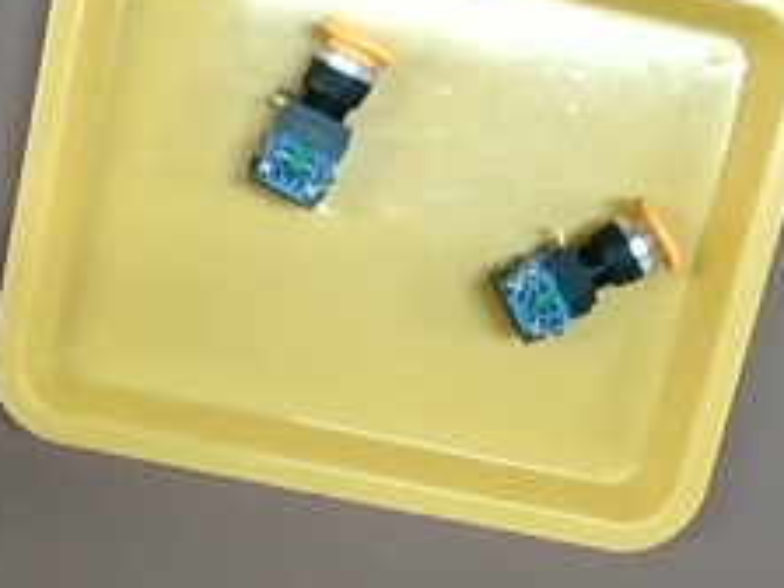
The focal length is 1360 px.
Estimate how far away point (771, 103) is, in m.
0.608
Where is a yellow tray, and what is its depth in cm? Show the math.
Position in the image: (211, 327)
Edges: (31, 125), (764, 279)
Apparent size = sqrt((764 - 31)^2 + (279 - 125)^2) = 749 px
Physical size ≈ 33.9 cm
Depth = focal length * physical size / apparent size = 1360 * 33.9 / 749 = 61.6 cm
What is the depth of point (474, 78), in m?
0.614
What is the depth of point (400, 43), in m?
0.611
